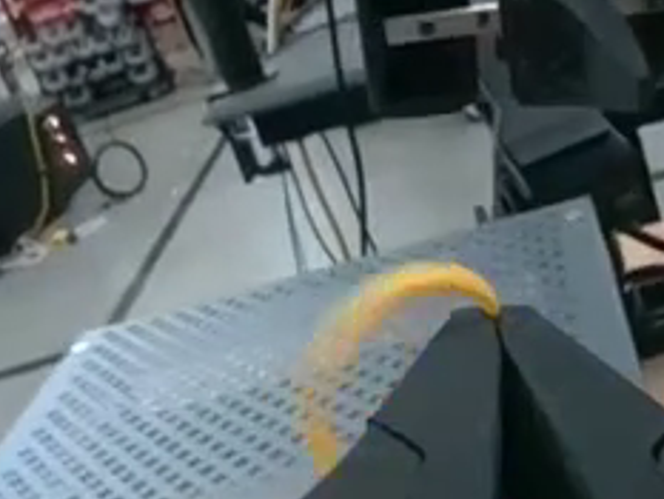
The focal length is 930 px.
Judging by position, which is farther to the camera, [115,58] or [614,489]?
[115,58]

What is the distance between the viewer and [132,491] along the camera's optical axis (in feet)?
1.330

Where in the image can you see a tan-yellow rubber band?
(377, 329)

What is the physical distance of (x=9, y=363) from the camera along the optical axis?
10.853 feet

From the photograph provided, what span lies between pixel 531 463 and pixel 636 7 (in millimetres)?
258

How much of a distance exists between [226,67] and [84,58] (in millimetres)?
4609

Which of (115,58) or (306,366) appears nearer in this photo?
(306,366)

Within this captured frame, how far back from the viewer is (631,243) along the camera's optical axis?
67.5 centimetres

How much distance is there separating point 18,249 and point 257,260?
1.596 m

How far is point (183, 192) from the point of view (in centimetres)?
439.8

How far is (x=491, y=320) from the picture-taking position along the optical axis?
102mm

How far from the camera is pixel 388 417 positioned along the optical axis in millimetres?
77

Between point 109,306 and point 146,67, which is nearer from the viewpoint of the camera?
point 109,306

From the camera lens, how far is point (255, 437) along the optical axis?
1.345 feet

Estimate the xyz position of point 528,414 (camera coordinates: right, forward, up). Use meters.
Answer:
(0.018, 0.082, -0.015)

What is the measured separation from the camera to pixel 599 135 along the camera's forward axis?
0.537m

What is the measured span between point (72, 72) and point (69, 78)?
0.120 ft

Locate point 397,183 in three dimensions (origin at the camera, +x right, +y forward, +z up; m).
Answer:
(0.234, 3.224, 0.232)
